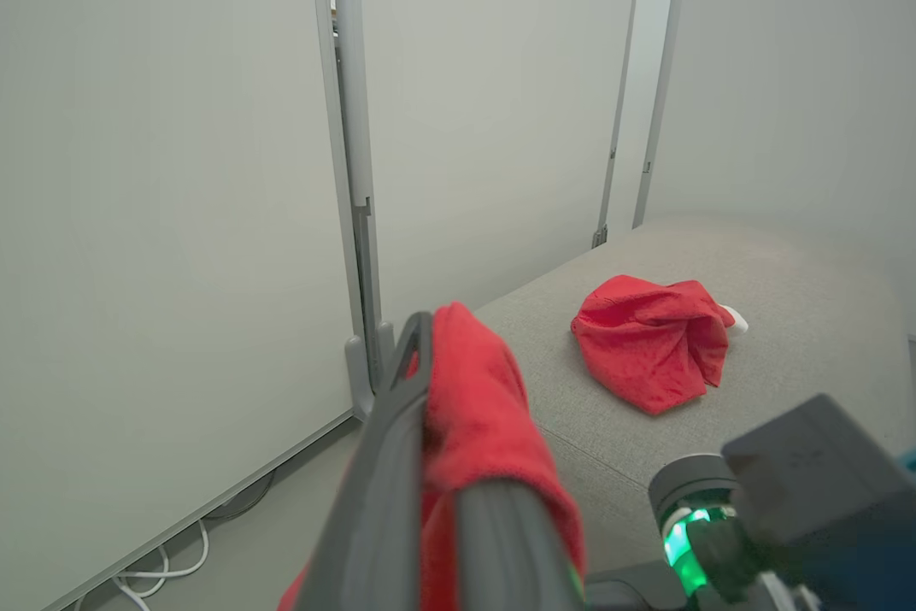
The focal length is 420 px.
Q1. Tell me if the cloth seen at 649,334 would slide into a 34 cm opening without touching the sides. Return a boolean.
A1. True

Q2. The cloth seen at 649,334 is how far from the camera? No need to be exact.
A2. Around 44 cm

